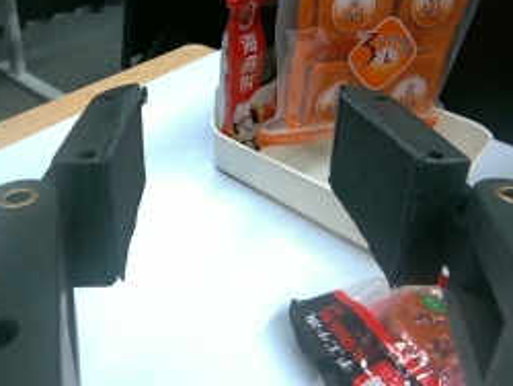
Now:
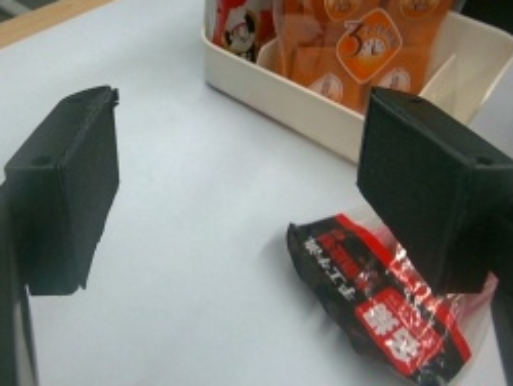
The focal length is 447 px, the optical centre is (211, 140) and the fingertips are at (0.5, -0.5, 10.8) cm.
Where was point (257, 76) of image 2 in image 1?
[261, 162]
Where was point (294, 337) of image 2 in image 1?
out of view
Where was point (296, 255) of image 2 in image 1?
[298, 329]
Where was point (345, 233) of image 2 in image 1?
[343, 308]
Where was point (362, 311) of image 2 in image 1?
[359, 382]
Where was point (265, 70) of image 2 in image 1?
[268, 158]
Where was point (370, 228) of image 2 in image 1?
[365, 304]
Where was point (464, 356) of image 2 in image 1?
out of view
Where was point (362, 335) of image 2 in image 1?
out of view
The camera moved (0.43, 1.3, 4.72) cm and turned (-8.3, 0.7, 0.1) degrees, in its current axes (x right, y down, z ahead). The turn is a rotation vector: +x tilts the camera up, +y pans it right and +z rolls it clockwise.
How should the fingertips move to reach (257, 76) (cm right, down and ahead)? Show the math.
In image 1: (261, 162)
Lens distortion: small
Corrected for the turn = (261, 162) rotated by (8.3, -0.7, -0.1) degrees = (256, 97)
Shift in y = 97 - 76 = 21 px
Pixels from centre = 97 - 140 = -43 px
Depth = (focal length × move down - pixels from centre × move ahead) / shift = (447 × 1.3 - (-43) × 4.72) / 21 = (581.1 - (-202.96)) / 21 = 784.06 / 21 = 37.3 cm
Right of the camera = (x - centre x) × depth / focal length = (257 - 211) × 37.3 / 447 = 3.8 cm
Down from the camera = (y - centre y) × depth / focal length = (76 - 140) × 37.3 / 447 = -5.3 cm
Offset = (right, down, depth) - fingertips = (3.8, -5.3, 37.3) - (0.5, -0.5, 10.8) = (3.3, -4.8, 26.5) cm
Between the fingers? no
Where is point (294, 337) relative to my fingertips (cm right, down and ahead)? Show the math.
In image 1: out of view, so can't triangulate
Depth by eye ≈ 25.4 cm
Right of the camera = (x - centre x) × depth / focal length = (294 - 211) × 25.4 / 447 = 4.7 cm
Down from the camera = (y - centre y) × depth / focal length = (337 - 140) × 25.4 / 447 = 11.2 cm
Offset = (right, down, depth) - fingertips = (4.7, 11.2, 25.4) - (0.5, -0.5, 10.8) = (4.2, 11.7, 14.6) cm
Between the fingers? no
